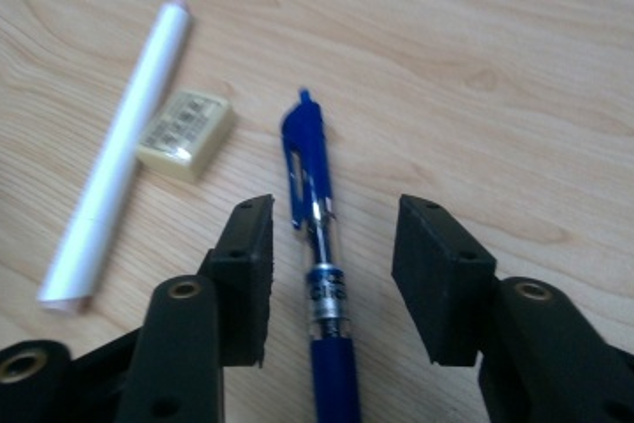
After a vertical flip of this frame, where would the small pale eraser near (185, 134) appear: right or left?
left
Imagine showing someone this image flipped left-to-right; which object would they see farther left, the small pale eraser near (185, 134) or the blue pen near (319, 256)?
the blue pen
